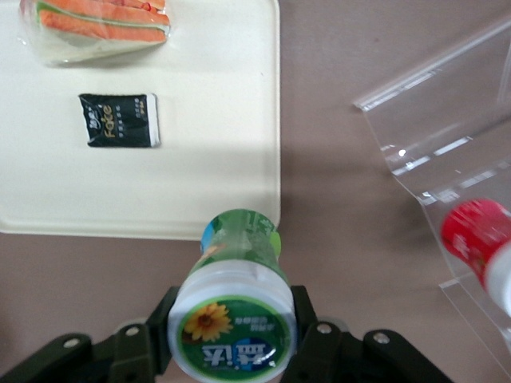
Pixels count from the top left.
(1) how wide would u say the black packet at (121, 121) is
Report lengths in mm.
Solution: 71 mm, roughly.
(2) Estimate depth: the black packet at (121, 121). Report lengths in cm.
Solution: That's 30.7 cm.
